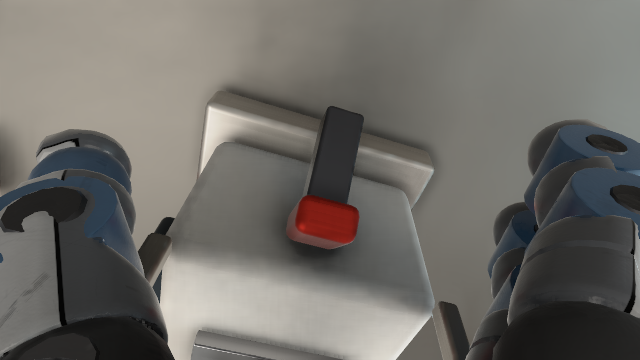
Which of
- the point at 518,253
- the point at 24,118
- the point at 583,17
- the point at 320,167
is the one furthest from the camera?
the point at 24,118

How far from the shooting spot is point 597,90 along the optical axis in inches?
7.44

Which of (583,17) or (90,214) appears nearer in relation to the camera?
(90,214)

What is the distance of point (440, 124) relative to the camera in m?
0.204

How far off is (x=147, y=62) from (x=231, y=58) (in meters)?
0.046

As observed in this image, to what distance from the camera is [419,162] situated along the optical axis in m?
0.197

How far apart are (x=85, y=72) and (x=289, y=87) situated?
11.3 cm

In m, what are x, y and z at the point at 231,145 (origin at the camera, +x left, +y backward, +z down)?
(0.045, -0.182, -0.018)

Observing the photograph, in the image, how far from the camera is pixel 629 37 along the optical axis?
17.4 cm

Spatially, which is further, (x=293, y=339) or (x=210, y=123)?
(x=210, y=123)

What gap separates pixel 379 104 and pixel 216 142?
93 millimetres

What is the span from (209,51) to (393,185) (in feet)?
0.407

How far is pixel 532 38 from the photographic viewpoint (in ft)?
0.577

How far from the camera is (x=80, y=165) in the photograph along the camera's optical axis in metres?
0.090

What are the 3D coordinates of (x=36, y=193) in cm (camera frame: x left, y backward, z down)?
(6.0, -7.5, 0.3)

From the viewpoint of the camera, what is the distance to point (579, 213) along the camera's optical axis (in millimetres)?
67

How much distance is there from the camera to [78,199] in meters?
0.075

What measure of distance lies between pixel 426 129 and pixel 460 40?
5.0 cm

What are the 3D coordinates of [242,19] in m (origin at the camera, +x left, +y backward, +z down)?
(0.039, -0.177, -0.080)

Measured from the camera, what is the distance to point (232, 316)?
0.465 feet

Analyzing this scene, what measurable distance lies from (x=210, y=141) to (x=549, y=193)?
159mm

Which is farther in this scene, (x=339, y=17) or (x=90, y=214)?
(x=339, y=17)

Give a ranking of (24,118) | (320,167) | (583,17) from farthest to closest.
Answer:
(24,118) → (583,17) → (320,167)
